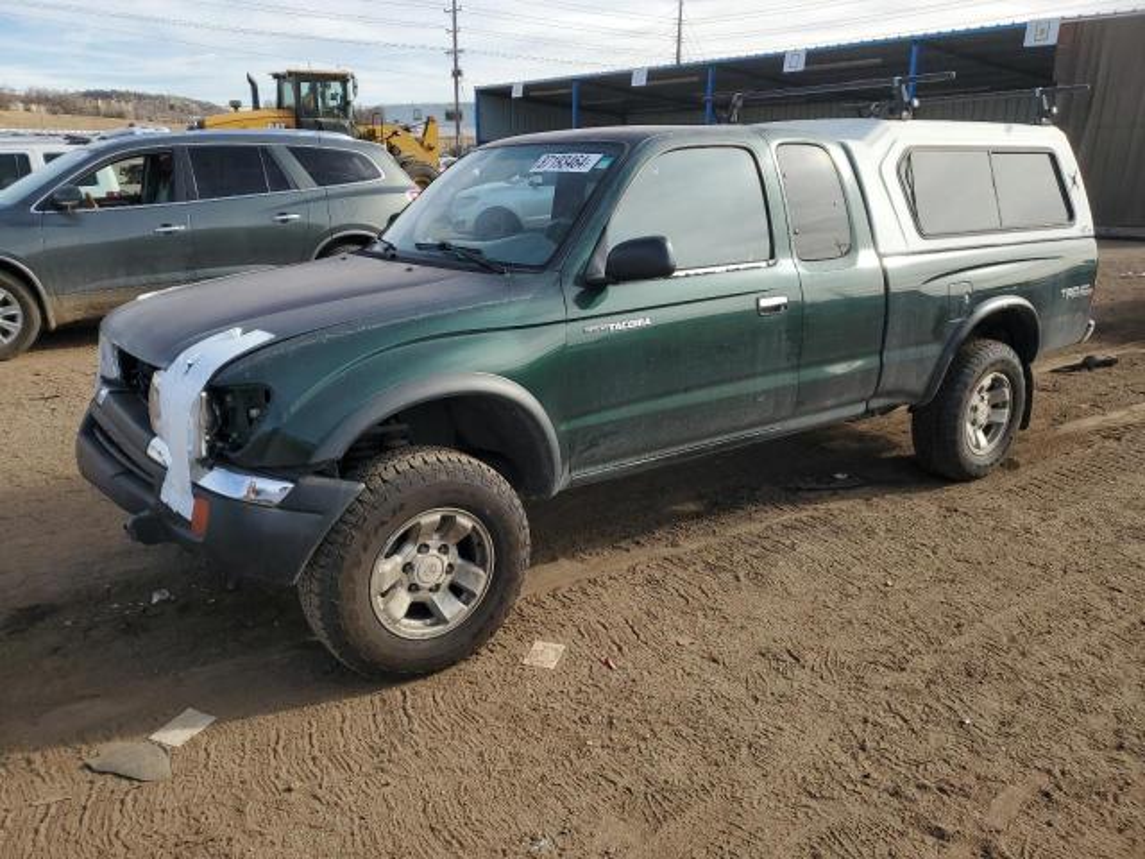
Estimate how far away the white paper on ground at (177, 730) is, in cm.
305.5
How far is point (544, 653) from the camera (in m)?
3.513
